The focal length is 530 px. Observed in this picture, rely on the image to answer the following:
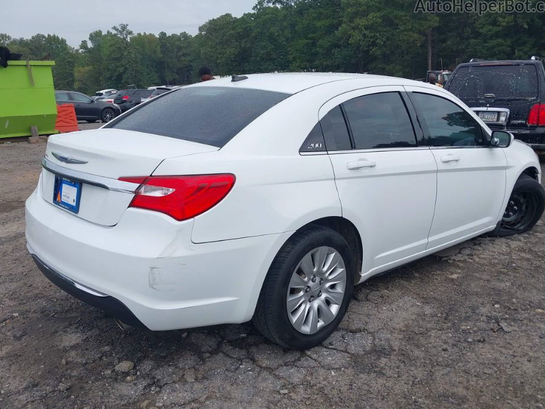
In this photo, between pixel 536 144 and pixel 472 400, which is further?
pixel 536 144

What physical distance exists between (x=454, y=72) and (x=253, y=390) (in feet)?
26.1

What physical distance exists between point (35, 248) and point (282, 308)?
1.57m

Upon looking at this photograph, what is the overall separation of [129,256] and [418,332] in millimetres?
1906

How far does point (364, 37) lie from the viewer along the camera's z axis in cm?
5550

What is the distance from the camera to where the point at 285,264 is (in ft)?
9.30

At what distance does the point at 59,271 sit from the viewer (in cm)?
296

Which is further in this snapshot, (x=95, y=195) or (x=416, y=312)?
(x=416, y=312)

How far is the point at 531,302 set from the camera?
3.77 meters

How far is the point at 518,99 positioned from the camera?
27.9 feet

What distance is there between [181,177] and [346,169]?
1.08m

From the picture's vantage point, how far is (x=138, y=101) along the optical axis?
29163mm

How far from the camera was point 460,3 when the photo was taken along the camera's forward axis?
2085 inches

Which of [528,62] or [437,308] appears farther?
[528,62]

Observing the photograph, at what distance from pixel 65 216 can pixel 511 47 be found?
181 feet

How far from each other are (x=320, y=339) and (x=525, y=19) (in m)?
53.2

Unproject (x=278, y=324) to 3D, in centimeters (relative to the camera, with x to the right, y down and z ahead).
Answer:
(3, 66, 290)

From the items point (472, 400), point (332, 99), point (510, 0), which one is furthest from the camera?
point (510, 0)

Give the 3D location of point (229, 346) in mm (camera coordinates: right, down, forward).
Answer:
(-263, 866, 3218)

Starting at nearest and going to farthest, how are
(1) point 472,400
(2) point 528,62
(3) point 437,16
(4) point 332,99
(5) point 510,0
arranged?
(1) point 472,400 < (4) point 332,99 < (2) point 528,62 < (5) point 510,0 < (3) point 437,16

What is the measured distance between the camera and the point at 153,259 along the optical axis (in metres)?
2.53

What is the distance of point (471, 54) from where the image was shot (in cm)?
5397

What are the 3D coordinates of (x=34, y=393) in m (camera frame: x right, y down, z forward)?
(-1.24, 0.98, 2.76)
